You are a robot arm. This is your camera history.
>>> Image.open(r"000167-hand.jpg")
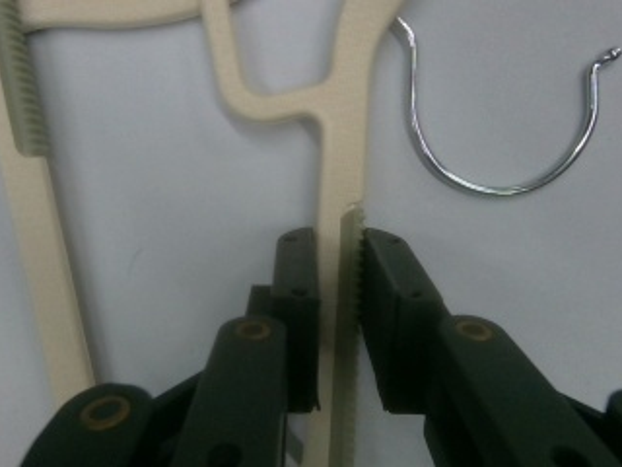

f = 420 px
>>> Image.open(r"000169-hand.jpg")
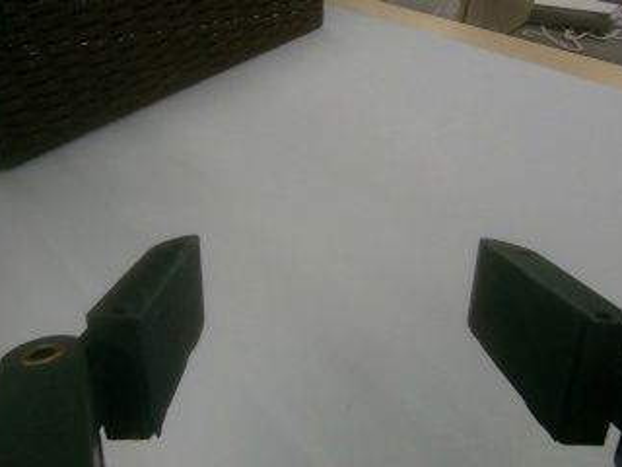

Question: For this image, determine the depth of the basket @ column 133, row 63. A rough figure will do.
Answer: 36 cm

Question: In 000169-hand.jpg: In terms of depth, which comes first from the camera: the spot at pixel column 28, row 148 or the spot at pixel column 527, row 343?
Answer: the spot at pixel column 527, row 343

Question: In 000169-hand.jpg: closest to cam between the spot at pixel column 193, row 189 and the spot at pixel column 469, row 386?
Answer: the spot at pixel column 469, row 386

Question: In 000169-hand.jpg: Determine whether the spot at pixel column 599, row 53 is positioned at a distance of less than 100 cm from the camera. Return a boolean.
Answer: false

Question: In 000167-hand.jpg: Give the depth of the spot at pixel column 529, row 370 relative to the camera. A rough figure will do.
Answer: 6 cm

